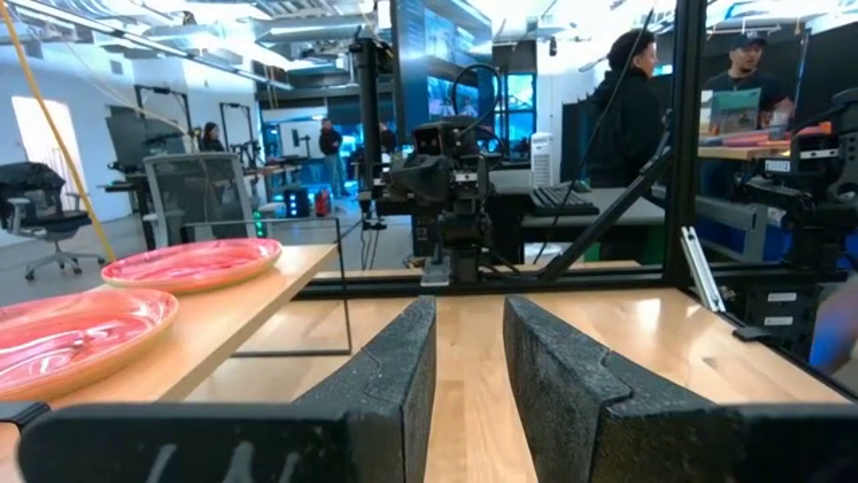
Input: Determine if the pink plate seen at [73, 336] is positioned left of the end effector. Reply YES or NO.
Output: YES
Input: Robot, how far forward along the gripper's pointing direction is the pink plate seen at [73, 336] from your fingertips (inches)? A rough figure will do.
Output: 6
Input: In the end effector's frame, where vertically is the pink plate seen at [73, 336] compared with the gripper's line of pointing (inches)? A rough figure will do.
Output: down: 4
